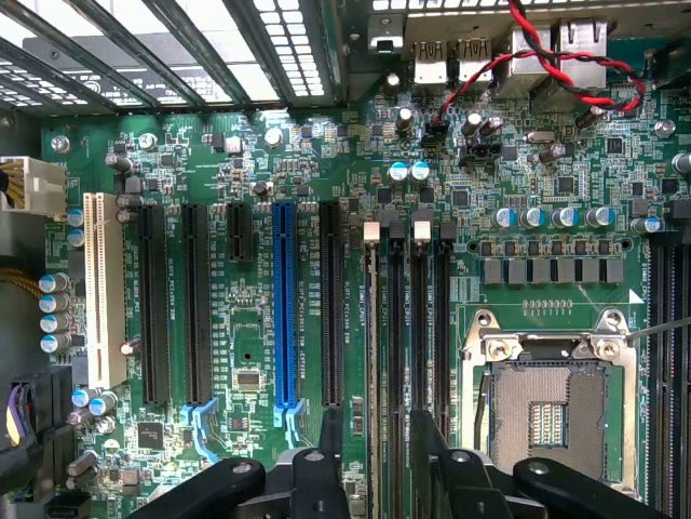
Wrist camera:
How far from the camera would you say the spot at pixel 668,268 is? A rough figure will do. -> Roughly 18 cm.
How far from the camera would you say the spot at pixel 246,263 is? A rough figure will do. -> Roughly 19 cm.
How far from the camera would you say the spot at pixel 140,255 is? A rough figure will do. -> Roughly 19 cm.
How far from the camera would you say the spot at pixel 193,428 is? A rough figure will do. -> Roughly 18 cm.
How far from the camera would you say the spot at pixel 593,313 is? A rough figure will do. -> Roughly 18 cm.
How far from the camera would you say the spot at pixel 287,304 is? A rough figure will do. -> Roughly 18 cm.
